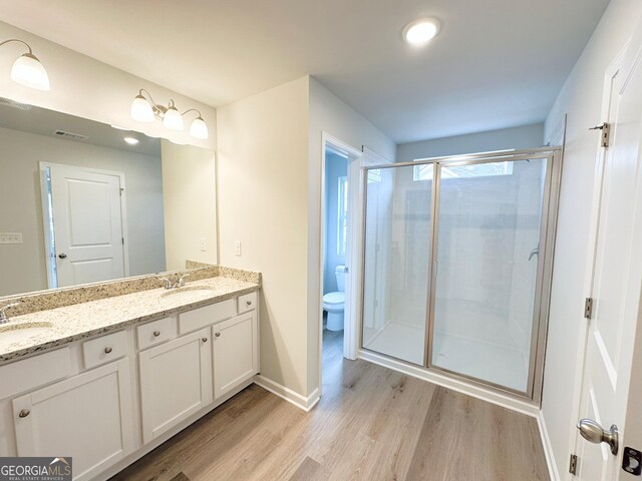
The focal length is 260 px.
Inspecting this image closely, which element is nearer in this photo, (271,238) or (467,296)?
(271,238)

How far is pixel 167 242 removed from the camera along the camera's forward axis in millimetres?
2188

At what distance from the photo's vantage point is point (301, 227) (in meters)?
1.91

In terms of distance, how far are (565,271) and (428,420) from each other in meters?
1.36

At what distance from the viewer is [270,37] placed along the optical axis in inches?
56.2

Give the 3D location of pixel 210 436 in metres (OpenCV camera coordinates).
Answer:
(-0.73, 1.30, 1.74)

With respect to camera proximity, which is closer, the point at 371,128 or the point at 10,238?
the point at 10,238

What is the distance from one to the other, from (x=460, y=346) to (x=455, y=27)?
100 inches

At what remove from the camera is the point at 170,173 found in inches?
85.7

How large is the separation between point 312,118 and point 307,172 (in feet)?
1.28

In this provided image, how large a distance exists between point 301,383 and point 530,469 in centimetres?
147

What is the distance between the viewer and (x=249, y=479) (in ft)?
4.78

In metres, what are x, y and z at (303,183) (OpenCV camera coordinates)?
(-0.13, -0.40, 1.87)

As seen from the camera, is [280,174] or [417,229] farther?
[417,229]

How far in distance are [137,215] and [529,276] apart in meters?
3.18

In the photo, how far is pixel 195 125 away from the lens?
6.84 feet

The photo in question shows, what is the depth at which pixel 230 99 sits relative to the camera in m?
2.20

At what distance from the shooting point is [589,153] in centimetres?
126

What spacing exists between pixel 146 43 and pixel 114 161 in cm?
81

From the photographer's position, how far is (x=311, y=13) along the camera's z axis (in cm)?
125

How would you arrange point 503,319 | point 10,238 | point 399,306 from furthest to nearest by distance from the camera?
point 399,306
point 503,319
point 10,238

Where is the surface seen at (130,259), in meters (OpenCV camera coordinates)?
(-1.41, 0.14, 1.95)

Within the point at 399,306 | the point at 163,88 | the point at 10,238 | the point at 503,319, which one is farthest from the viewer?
the point at 399,306
